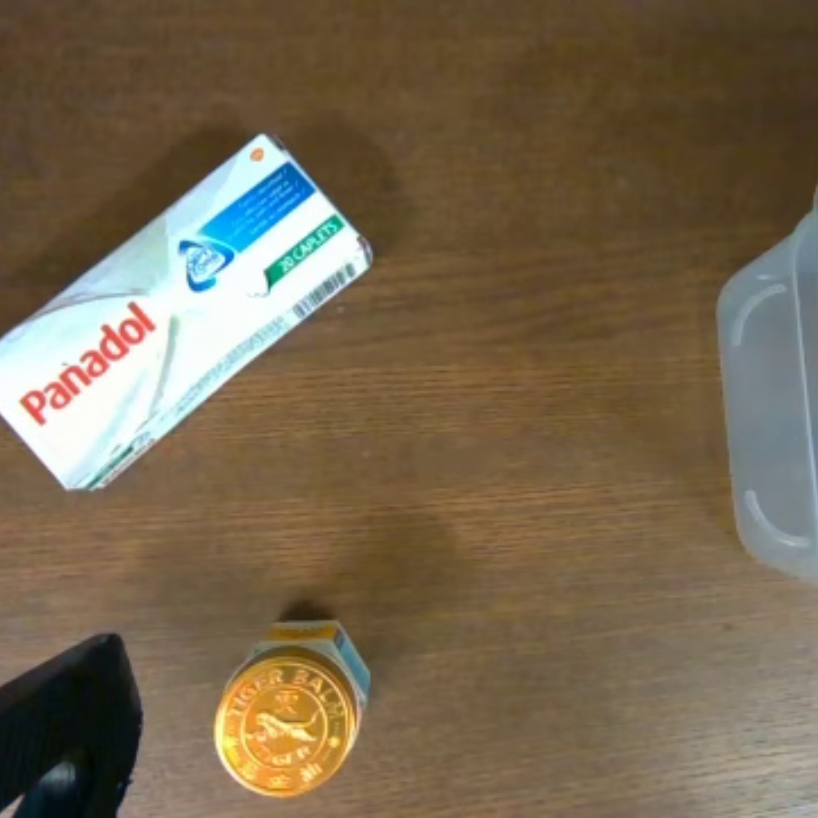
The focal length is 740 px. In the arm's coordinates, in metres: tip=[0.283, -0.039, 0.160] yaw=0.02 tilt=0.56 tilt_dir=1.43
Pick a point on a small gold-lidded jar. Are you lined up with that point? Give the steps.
Small gold-lidded jar: pixel (294, 703)
Spot straight below the gripper: (447, 551)
Error right in the image ≈ -0.044 m
Error up in the image ≈ -0.037 m
Image right, in the arm's axes = (cos(yaw), sin(yaw)) = (cos(0.02), sin(0.02)) = (1.000, 0.020)
Image up, in the arm's axes = (-sin(yaw), cos(yaw)) = (-0.020, 1.000)
Move = error right × image right + error up × image up = -0.044 × (1.000, 0.020) + (-0.037) × (-0.020, 1.000) = (-0.043, -0.038) m
Target = tip + move = (0.283, -0.039) + (-0.043, -0.038) = (0.240, -0.077) m
Length of the move = √((-0.043)² + (-0.038)²) = 0.057 m
Lined up (within 0.02 m)? 0.057 ≥ 0.02, so no
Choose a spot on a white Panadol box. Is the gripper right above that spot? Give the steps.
White Panadol box: pixel (101, 371)
Spot straight below the gripper: (447, 551)
Error right in the image ≈ -0.109 m
Error up in the image ≈ 0.057 m
Image right, in the arm's axes = (cos(yaw), sin(yaw)) = (cos(0.02), sin(0.02)) = (1.000, 0.020)
Image up, in the arm's axes = (-sin(yaw), cos(yaw)) = (-0.020, 1.000)
Move = error right × image right + error up × image up = -0.109 × (1.000, 0.020) + 0.057 × (-0.020, 1.000) = (-0.110, 0.055) m
Target = tip + move = (0.283, -0.039) + (-0.110, 0.055) = (0.173, 0.016) m
Length of the move = √((-0.110)² + 0.055²) = 0.123 m
Lined up (within 0.02 m)? 0.123 ≥ 0.02, so no
